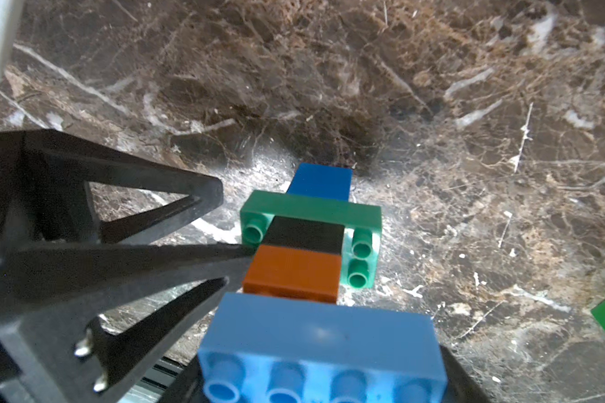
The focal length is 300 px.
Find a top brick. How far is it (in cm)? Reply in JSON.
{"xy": [320, 344], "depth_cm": 8.0}
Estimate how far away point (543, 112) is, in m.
0.153
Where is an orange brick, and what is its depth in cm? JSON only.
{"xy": [293, 270], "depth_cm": 10.5}
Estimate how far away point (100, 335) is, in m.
0.105
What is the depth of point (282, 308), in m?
0.089
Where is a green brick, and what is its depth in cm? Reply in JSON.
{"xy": [361, 247], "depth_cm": 13.1}
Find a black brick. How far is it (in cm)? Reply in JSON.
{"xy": [303, 233], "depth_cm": 12.1}
